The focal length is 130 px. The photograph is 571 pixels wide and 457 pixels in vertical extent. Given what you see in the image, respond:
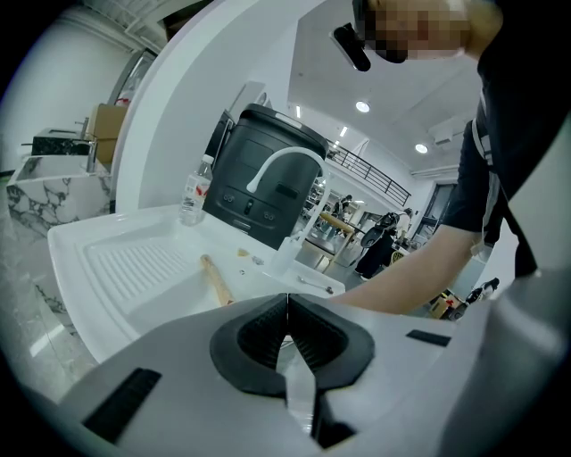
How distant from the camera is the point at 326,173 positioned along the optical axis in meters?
0.33

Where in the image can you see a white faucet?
(286, 153)

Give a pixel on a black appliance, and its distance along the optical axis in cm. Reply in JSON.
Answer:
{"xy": [268, 176], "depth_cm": 64.9}

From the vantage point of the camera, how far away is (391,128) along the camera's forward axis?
11.702 feet

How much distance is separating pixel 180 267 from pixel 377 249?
233.6 centimetres

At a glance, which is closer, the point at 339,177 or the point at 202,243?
the point at 202,243

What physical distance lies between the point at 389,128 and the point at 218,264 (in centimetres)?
640.6

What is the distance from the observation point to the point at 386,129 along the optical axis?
12.146 feet

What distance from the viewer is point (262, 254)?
1.445 ft

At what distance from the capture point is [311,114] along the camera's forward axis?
4.56 meters

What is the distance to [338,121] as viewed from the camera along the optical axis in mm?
4400

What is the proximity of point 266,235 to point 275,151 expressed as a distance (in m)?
0.44

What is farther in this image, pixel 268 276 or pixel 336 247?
pixel 336 247

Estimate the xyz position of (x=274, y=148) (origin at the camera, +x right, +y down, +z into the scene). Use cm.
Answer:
(-6.2, -39.5, 61.2)

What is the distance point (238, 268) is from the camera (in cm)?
38.2

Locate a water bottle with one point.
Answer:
[194,190]

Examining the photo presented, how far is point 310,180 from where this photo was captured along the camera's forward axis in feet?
2.35

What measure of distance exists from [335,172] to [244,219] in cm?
544.6

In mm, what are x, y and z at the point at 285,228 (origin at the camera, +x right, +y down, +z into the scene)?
(-5, 5, 747)

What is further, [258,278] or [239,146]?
[239,146]
